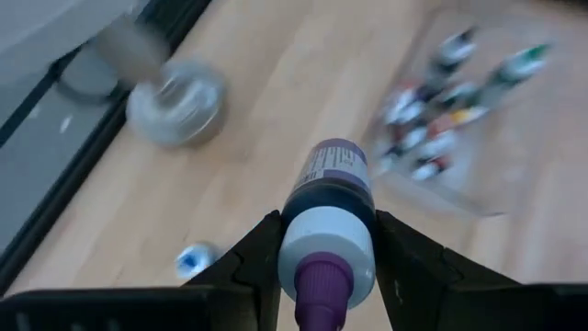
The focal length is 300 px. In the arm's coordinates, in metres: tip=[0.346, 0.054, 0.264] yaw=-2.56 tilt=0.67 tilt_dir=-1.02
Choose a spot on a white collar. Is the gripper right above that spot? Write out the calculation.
White collar: pixel (326, 241)
Going straight down, the gripper lands at: (323, 220)
Gap right in the image ≈ -0.002 m
Gap up in the image ≈ -0.010 m
Image right, in the arm's axes = (cos(yaw), sin(yaw)) = (cos(-2.56), sin(-2.56)) = (-0.836, -0.549)
Image up, in the arm's axes = (-sin(yaw), cos(yaw)) = (0.549, -0.836)
Move = gap right · image right + gap up · image up = -0.002 · (-0.836, -0.549) + (-0.010) · (0.549, -0.836) = (-0.004, 0.009) m
Goal = tip + move = (0.346, 0.054) + (-0.004, 0.009) = (0.342, 0.063) m
Distance to move = √((-0.004)² + 0.009²) = 0.010 m
Lined up (within 0.02 m)? 0.010 < 0.02, so yes
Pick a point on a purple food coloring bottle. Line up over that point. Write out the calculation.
Purple food coloring bottle: pixel (333, 179)
Going straight down, the gripper lands at: (323, 220)
Gap right in the image ≈ 0.002 m
Gap up in the image ≈ 0.013 m
Image right, in the arm's axes = (cos(yaw), sin(yaw)) = (cos(-2.56), sin(-2.56)) = (-0.836, -0.549)
Image up, in the arm's axes = (-sin(yaw), cos(yaw)) = (0.549, -0.836)
Move = gap right · image right + gap up · image up = 0.002 · (-0.836, -0.549) + 0.013 · (0.549, -0.836) = (0.005, -0.012) m
Goal = tip + move = (0.346, 0.054) + (0.005, -0.012) = (0.351, 0.042) m
Distance to move = √(0.005² + (-0.012)²) = 0.013 m
Lined up before the move (within 0.02 m)? 0.013 < 0.02, so yes
